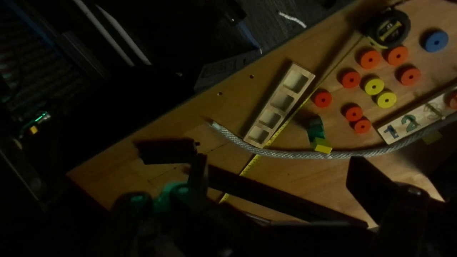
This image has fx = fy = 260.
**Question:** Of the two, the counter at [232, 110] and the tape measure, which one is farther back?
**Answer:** The counter.

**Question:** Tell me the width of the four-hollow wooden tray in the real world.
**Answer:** Approximately 57 mm.

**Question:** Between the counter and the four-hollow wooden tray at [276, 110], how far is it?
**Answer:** Approximately 102 mm.

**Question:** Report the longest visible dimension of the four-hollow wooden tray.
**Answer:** Approximately 219 mm.

